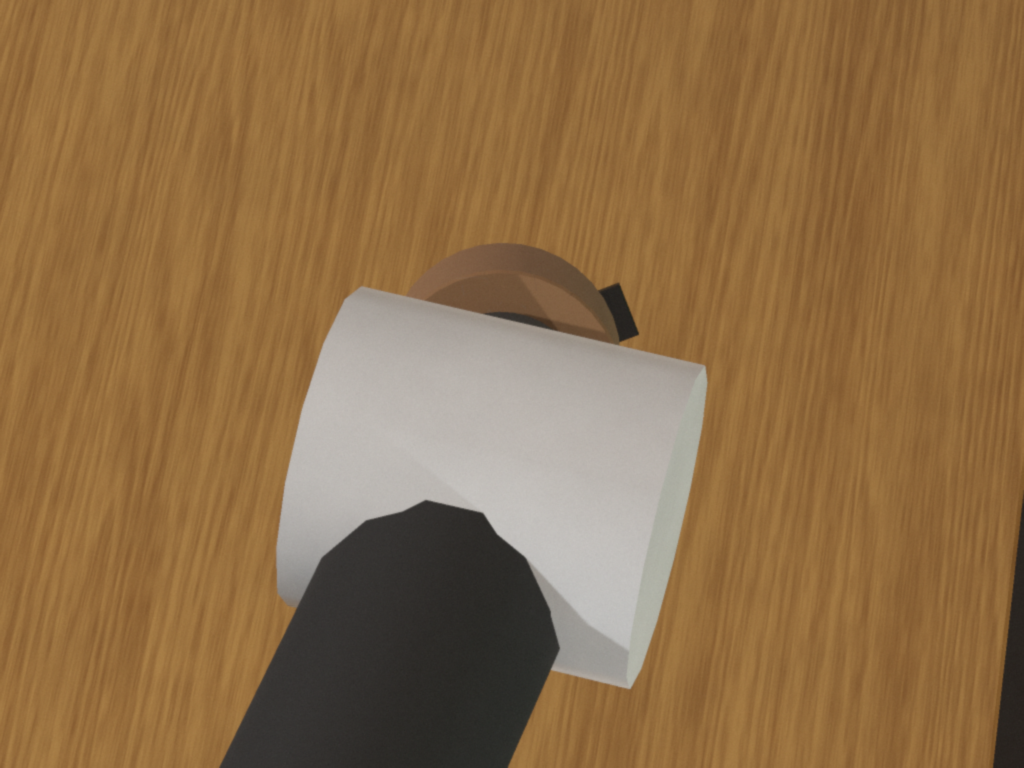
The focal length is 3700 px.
Seen from the camera, the spot at (484, 551) lies at a depth of 1.02m.
The spot at (455, 441) sits 1.03m from the camera.
The distance between the lens and the spot at (390, 344) is 1.05m.
From the lens, the spot at (554, 531) is about 1.03m away.
